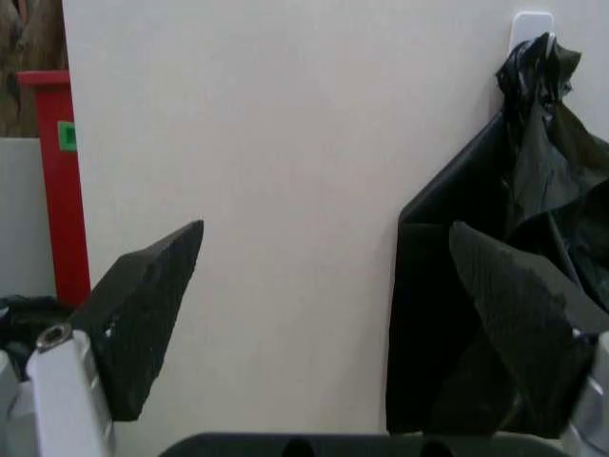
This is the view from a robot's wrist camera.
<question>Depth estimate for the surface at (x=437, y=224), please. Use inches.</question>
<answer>16.5</answer>
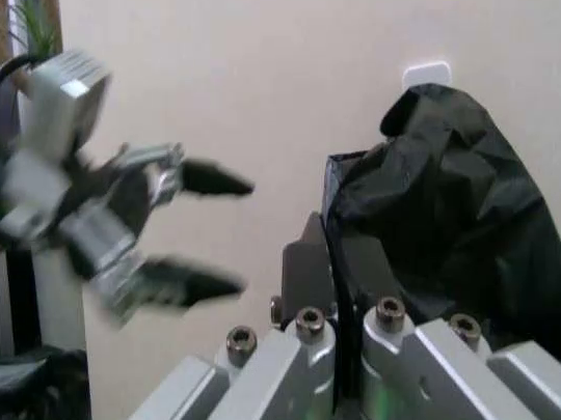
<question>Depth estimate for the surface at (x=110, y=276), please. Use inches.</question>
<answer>8.8</answer>
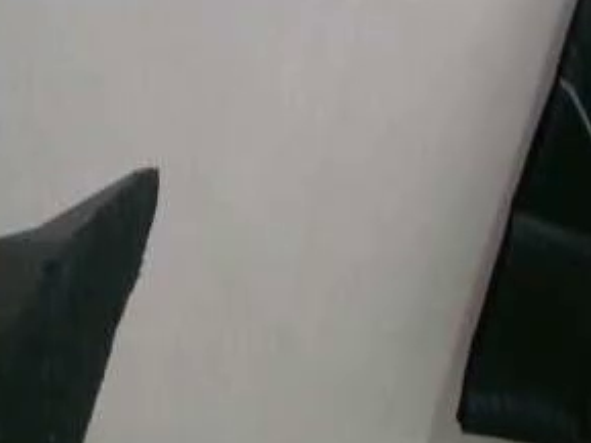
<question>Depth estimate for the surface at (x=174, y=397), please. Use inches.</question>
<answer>19.2</answer>
